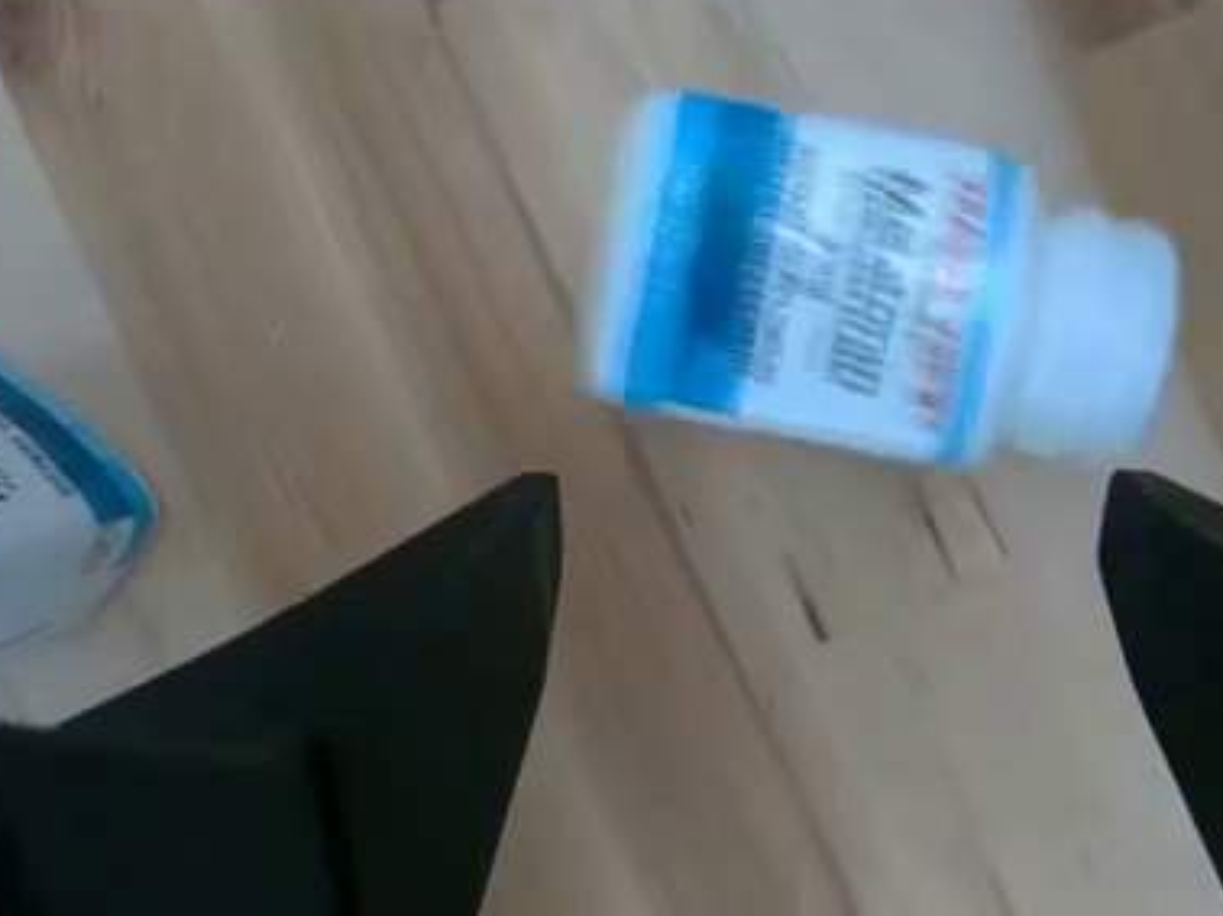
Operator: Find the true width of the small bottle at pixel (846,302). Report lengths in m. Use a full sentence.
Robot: In reality, the small bottle at pixel (846,302) is 0.048 m wide.
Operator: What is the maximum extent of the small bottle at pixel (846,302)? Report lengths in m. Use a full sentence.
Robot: In the real world, the longest dimension of the small bottle at pixel (846,302) is about 0.085 m.
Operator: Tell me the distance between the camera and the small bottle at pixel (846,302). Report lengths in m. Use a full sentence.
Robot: The small bottle at pixel (846,302) is at a depth of 0.153 m.
